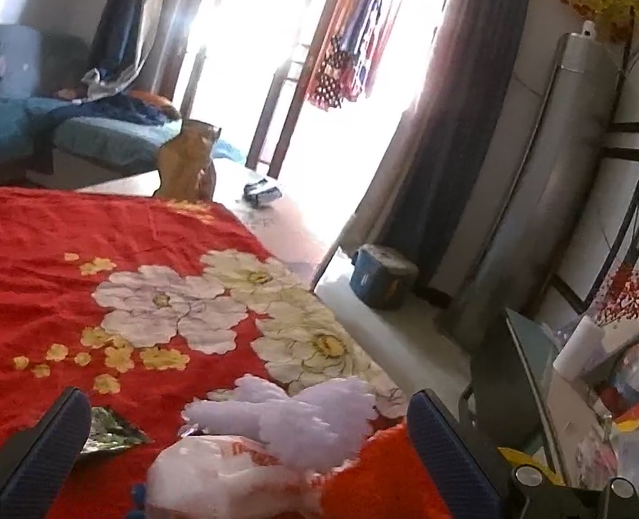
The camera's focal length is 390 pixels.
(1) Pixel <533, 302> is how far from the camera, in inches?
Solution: 74.1
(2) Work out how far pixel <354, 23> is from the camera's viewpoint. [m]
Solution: 2.515
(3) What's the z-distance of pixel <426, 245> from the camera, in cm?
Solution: 217.3
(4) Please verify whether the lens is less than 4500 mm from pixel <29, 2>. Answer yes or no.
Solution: Yes.
